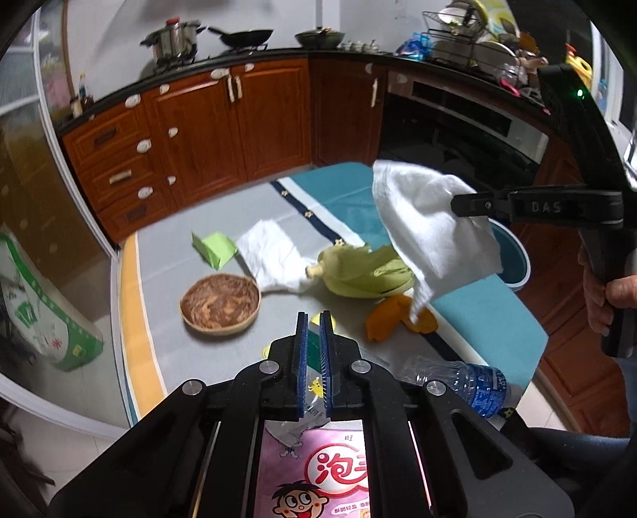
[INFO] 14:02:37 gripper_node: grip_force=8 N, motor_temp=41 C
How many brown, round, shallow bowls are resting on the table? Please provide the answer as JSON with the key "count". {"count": 1}
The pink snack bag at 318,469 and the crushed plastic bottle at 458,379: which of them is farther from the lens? The crushed plastic bottle
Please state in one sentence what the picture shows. The picture shows a black gripper facing a table scattered with assorted household items in a kitchen with wooden cabinets.
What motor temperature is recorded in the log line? The recorded motor temperature is 41 C.
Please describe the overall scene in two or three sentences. The photograph shows a kitchen with reddish-brown wooden cabinets, a dark countertop and cookware along the back. In the centre, a table with a grey, teal and orange covering holds a brown bowl, white crumpled material, a plastic bottle and other small items. Black gripper jaws extend from the bottom edge, and part of a person's hand is visible at the right.
